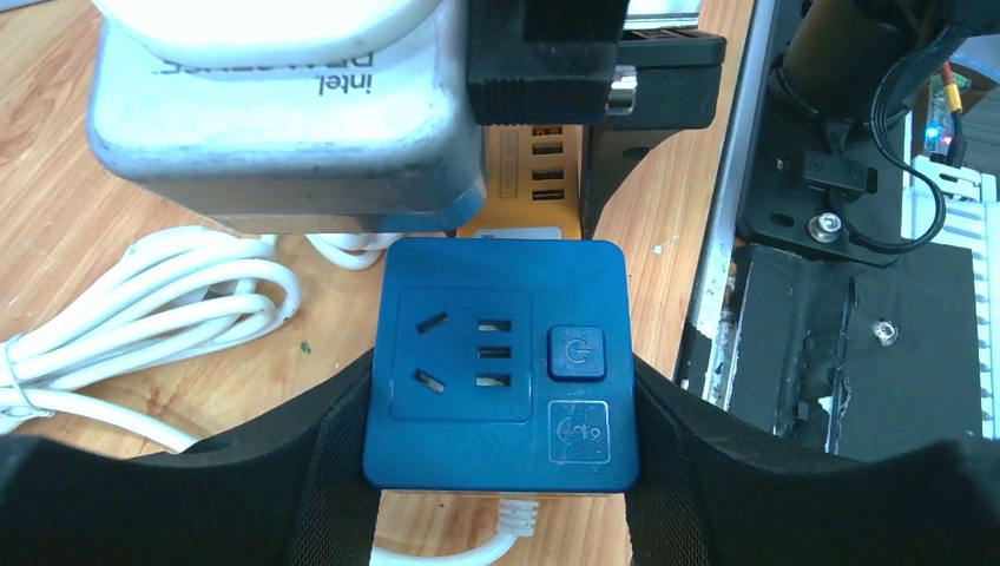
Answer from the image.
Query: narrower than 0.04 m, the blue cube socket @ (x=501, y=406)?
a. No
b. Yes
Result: a.
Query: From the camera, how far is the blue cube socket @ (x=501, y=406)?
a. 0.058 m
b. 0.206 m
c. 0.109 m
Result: c.
